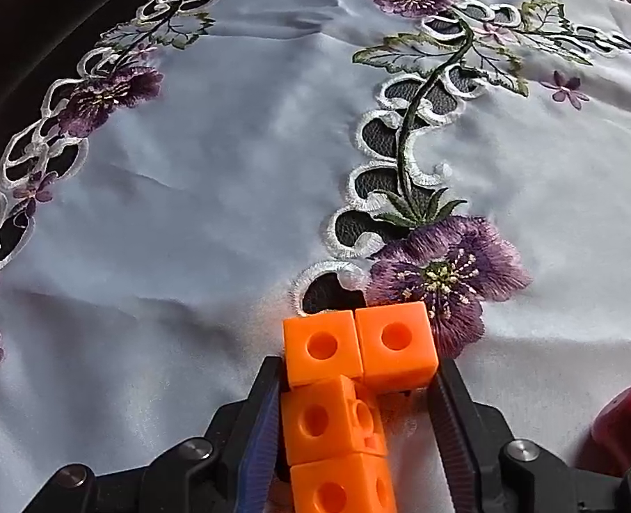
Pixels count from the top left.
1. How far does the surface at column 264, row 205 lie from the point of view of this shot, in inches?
6.2
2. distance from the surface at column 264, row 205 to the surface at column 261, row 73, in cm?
8.5
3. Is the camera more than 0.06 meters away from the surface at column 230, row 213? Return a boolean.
True
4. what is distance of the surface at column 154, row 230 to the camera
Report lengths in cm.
15.3
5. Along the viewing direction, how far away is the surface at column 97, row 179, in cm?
16.8
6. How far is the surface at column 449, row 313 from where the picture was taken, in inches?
5.2
